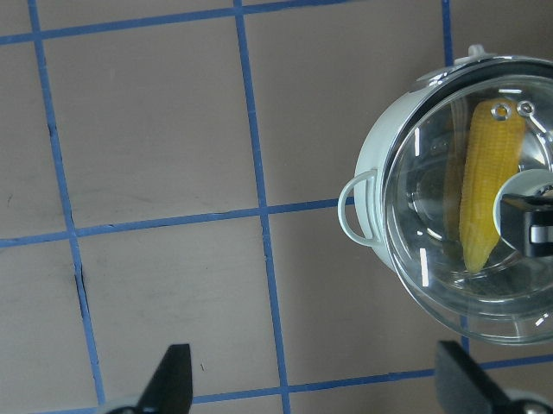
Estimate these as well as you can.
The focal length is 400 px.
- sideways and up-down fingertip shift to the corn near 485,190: right 19.5 centimetres, up 5.0 centimetres
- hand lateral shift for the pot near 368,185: right 7.4 centimetres
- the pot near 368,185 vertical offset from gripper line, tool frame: up 5.5 centimetres
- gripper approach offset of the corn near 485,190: 24.7 centimetres
